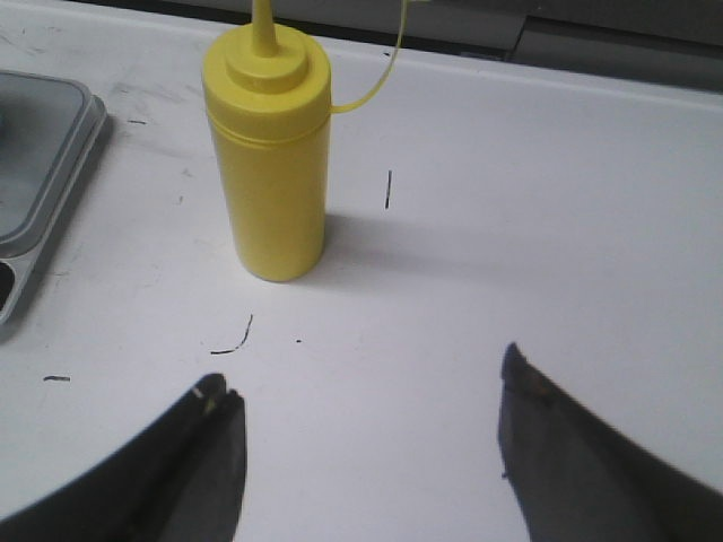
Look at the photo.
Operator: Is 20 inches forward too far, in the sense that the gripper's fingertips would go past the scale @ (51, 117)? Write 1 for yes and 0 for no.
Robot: 1
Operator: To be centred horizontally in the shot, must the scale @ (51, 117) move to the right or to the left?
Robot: Right.
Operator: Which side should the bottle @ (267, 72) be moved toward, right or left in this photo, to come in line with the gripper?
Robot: Right.
